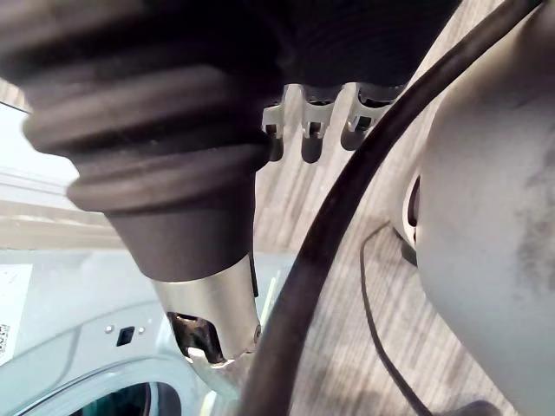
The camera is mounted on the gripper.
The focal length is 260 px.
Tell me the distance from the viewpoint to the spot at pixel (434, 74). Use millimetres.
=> 73
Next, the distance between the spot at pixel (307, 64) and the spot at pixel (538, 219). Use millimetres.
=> 68
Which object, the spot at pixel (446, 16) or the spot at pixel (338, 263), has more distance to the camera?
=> spot at pixel (338, 263)
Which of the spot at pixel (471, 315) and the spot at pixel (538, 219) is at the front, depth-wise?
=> spot at pixel (538, 219)
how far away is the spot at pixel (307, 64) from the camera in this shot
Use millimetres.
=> 67
